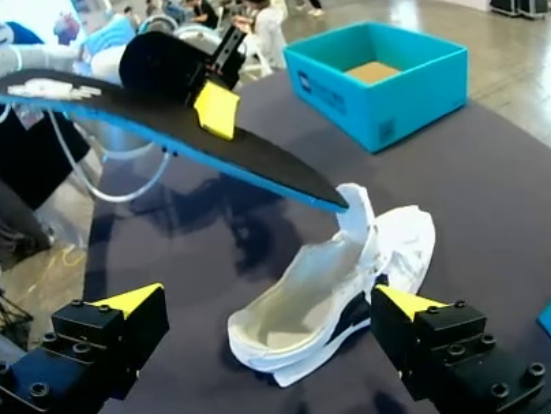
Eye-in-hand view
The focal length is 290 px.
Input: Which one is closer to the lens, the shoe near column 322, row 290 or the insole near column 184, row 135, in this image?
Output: The insole.
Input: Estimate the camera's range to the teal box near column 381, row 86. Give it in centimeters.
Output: I'd say 42.3 centimeters.
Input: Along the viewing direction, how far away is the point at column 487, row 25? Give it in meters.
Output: I'd estimate 2.764 meters.
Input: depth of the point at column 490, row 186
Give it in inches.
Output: About 15.1 inches from the camera.
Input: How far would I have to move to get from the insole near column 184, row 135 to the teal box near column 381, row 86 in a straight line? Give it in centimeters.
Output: Just about 39.9 centimeters.
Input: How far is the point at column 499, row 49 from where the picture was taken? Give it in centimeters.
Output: Roughly 223.9 centimeters from the viewpoint.
